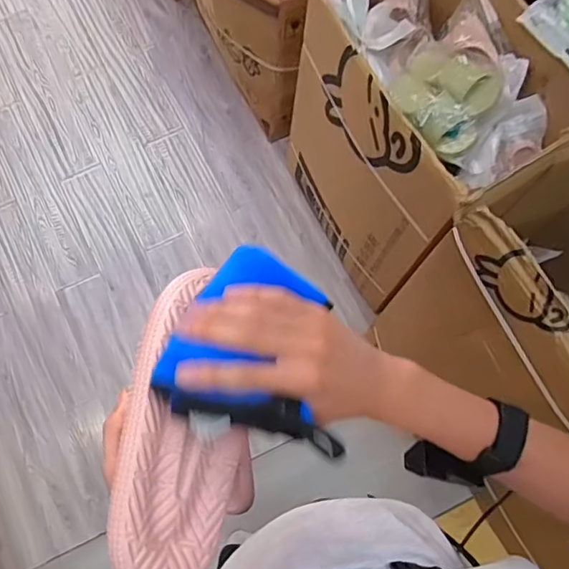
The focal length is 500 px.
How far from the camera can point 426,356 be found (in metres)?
1.272

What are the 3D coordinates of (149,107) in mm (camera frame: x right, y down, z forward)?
(-551, -695, 2056)

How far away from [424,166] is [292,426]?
93.6 centimetres

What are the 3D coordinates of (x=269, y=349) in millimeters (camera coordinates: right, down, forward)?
(-12, 49, 365)

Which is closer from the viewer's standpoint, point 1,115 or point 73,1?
point 1,115

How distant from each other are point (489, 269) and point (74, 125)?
1.687 m

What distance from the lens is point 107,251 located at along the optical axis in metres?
1.786

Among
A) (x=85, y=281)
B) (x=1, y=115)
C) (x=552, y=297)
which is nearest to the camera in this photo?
(x=552, y=297)

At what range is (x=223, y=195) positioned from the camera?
1930 millimetres

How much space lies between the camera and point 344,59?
50.79 inches

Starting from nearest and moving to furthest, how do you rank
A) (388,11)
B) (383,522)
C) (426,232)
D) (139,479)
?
(139,479) < (383,522) < (426,232) < (388,11)

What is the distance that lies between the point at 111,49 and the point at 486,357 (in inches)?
76.47

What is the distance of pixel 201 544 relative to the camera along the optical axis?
0.345 metres

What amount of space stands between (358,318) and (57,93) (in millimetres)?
1495

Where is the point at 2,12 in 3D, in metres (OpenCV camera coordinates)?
(-1.200, -1.136, 2.148)

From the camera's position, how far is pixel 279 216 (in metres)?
1.906

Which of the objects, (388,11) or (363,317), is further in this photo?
(363,317)

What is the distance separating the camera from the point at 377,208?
1.417 m

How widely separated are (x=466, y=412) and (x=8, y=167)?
6.497ft

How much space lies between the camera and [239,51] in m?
1.792

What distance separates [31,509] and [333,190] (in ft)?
4.575

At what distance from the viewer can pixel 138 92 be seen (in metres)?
2.080

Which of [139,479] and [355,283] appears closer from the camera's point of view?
[139,479]
